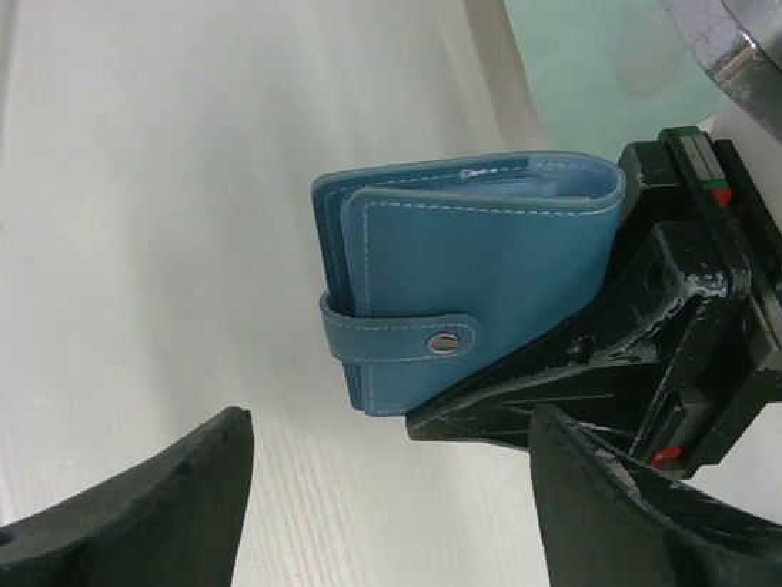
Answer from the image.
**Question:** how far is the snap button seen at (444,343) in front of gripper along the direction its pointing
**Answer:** 1.6 in

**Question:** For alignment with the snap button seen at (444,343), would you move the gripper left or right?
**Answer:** Right

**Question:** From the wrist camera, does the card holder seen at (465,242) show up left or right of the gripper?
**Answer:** Right

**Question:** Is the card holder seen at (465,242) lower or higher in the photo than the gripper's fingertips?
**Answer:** Higher

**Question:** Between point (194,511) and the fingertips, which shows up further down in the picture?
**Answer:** Point (194,511)

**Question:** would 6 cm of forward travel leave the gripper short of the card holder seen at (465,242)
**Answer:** No

